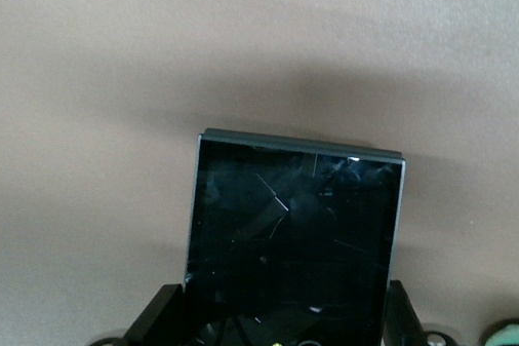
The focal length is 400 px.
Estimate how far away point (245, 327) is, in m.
0.136
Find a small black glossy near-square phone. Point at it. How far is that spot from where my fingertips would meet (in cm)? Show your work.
Where the fingertips would meet: at (282, 295), depth ≈ 16.4 cm
Small black glossy near-square phone: at (295, 216), depth ≈ 13.4 cm
Ahead = object depth − fingertip depth = 13.4 − 16.4 = -3.0 cm
Right of the fingertips ≈ 0.7 cm
Down from the fingertips ≈ -3.8 cm
Distance = √(ahead² + right² + down²) = √((-3.0)² + 0.7² + (-3.8)²) = 4.9 cm
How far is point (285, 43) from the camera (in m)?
0.159
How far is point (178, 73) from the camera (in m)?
0.170
